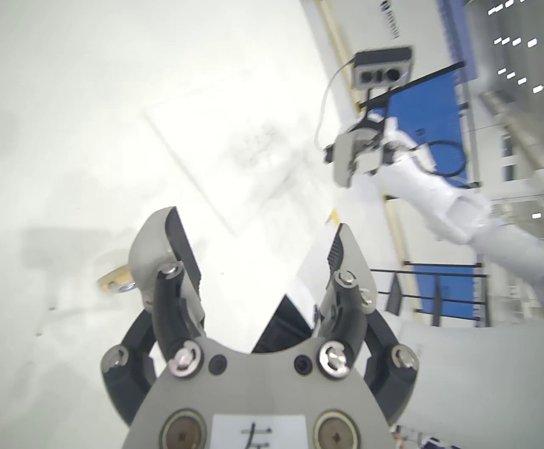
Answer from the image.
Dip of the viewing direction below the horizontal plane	40 deg
